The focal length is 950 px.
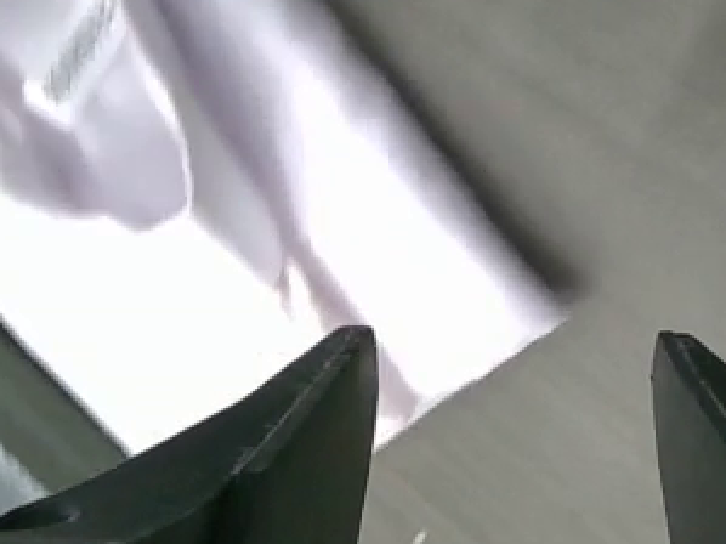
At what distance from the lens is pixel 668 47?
0.602ft

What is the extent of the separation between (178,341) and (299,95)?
127 millimetres

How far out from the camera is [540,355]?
25.2 cm

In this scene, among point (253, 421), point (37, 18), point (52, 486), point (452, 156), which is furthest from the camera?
point (52, 486)

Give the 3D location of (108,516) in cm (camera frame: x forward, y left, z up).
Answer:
(7.8, 1.9, -1.9)

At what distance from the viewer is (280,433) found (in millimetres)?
101

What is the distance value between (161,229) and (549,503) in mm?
140

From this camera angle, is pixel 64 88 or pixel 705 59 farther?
pixel 64 88

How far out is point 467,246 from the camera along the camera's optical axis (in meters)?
0.222

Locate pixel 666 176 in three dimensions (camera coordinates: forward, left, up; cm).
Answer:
(19.8, -6.5, 2.1)

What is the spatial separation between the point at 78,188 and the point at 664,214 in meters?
0.180

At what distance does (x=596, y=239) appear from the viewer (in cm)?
22.0

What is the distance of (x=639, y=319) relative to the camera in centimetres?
22.3

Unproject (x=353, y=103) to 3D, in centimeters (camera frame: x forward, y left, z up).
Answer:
(22.0, 0.2, 3.9)

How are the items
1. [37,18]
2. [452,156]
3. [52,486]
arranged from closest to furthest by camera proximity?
[452,156] < [37,18] < [52,486]

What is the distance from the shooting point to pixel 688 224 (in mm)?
200

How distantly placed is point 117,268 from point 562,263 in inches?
6.06

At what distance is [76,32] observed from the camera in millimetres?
266

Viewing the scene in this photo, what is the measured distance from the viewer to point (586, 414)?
251 mm

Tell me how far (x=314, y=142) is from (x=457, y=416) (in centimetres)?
10.3

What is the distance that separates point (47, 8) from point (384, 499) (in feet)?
0.624

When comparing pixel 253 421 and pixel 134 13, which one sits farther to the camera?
pixel 134 13
